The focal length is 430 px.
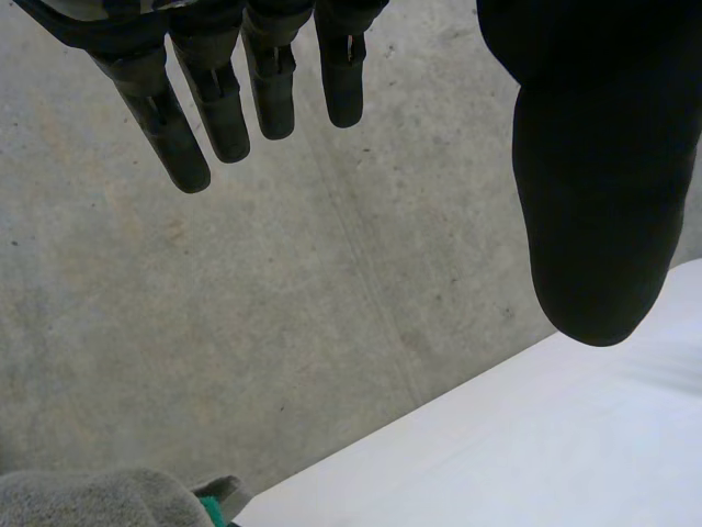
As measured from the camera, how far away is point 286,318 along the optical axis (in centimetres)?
66.7

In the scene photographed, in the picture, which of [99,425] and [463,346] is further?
[463,346]

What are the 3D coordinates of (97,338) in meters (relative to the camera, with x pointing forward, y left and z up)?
(0.599, 0.357, -0.100)

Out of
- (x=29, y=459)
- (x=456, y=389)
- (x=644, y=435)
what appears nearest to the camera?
(x=644, y=435)

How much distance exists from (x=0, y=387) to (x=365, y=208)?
569 millimetres

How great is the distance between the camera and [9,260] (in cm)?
57.5

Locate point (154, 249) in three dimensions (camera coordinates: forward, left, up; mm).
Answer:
(621, 286, 25)

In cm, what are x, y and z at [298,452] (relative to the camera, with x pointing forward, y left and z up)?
(66.4, 8.2, -28.7)

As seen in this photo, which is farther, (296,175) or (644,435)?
(296,175)

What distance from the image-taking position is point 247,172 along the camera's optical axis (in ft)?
2.158

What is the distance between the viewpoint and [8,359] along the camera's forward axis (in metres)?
0.571

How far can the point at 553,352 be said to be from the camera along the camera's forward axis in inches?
27.71

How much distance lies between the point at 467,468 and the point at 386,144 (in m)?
0.496

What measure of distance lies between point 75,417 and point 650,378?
2.472ft

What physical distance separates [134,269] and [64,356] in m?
0.149

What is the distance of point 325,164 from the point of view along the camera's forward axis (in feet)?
2.261

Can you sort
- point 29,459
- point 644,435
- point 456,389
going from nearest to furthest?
point 644,435 → point 29,459 → point 456,389

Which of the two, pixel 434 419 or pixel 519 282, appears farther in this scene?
pixel 519 282

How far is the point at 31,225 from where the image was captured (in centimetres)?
58.2

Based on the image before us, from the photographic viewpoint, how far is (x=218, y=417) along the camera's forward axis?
63.7 centimetres

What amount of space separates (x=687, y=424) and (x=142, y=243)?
27.13 inches

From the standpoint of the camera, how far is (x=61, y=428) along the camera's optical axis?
1.917 ft

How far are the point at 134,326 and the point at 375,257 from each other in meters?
0.376
